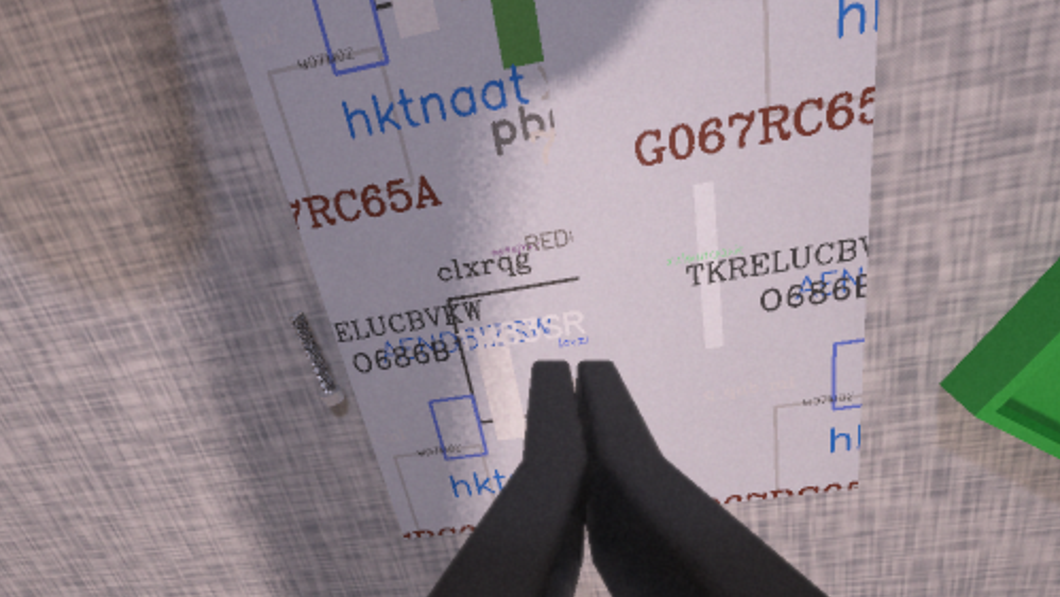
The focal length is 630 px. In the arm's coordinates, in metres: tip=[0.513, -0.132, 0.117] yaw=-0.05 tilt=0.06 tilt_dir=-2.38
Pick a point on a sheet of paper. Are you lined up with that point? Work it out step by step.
Sheet of paper: pixel (566, 117)
Going straight down, the gripper lands at: (550, 183)
Error right in the picture ≈ 0.005 m
Error up in the picture ≈ 0.023 m
Picture right, in the arm's axes = (cos(yaw), sin(yaw)) = (cos(-0.05), sin(-0.05)) = (0.999, -0.050)
Picture up, in the arm's axes = (-sin(yaw), cos(yaw)) = (0.050, 0.999)
Move = error right · picture right + error up · picture up = 0.005 · (0.999, -0.050) + 0.023 · (0.050, 0.999) = (0.006, 0.023) m
Goal = tip + move = (0.513, -0.132) + (0.006, 0.023) = (0.519, -0.109) m
Distance to move = √(0.006² + 0.023²) = 0.024 m
Lined up (within 0.02 m)? 0.024 ≥ 0.02, so no
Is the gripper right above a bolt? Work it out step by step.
Bolt: pixel (315, 360)
Going straight down, the gripper lands at: (550, 183)
Error right in the picture ≈ -0.095 m
Error up in the picture ≈ -0.073 m
Picture right, in the arm's axes = (cos(yaw), sin(yaw)) = (cos(-0.05), sin(-0.05)) = (0.999, -0.050)
Picture up, in the arm's axes = (-sin(yaw), cos(yaw)) = (0.050, 0.999)
Move = error right · picture right + error up · picture up = -0.095 · (0.999, -0.050) + (-0.073) · (0.050, 0.999) = (-0.099, -0.068) m
Goal = tip + move = (0.513, -0.132) + (-0.099, -0.068) = (0.414, -0.200) m
Distance to move = √((-0.099)² + (-0.068)²) = 0.120 m
Lined up (within 0.02 m)? 0.120 ≥ 0.02, so no
